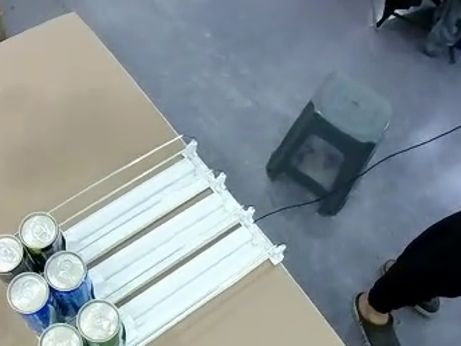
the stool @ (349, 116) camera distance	1.499m
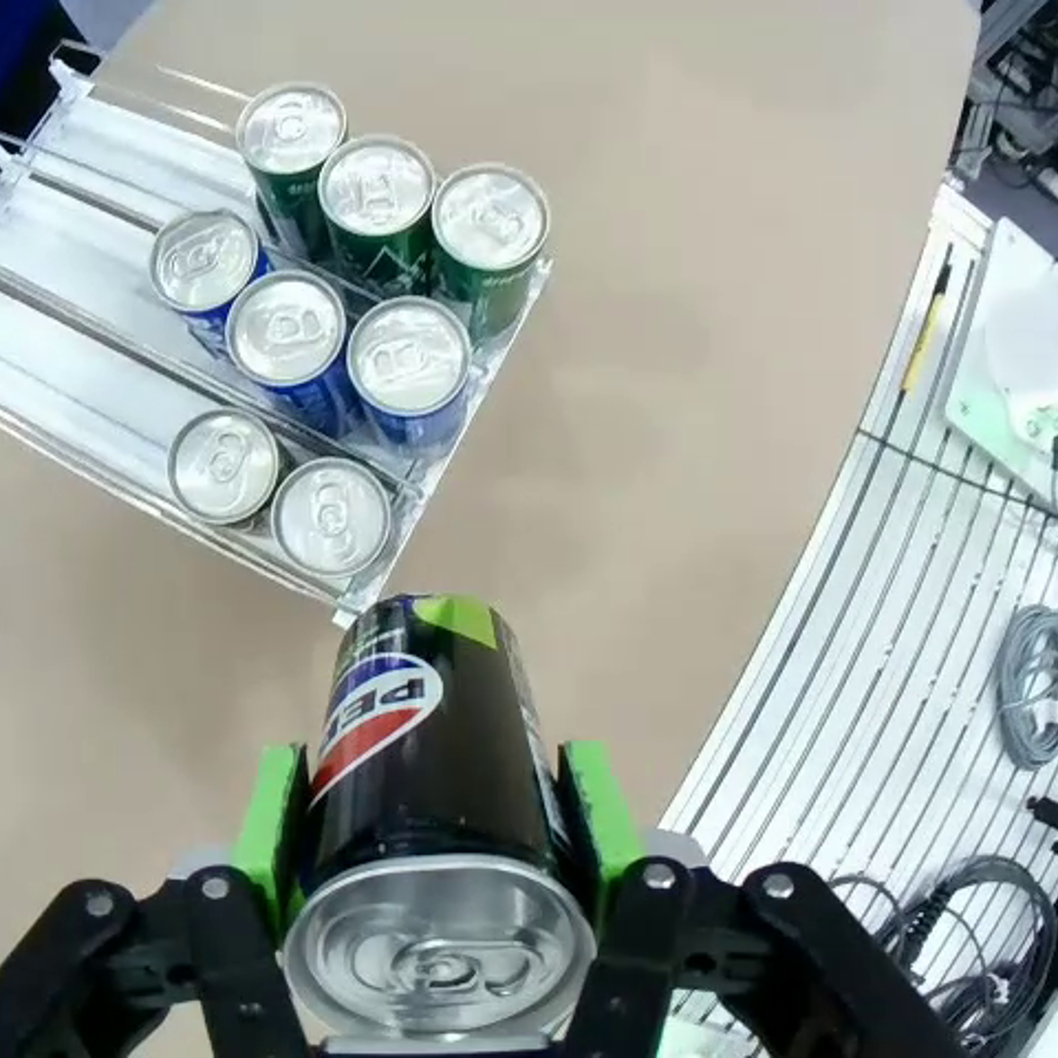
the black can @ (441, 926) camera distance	0.105m
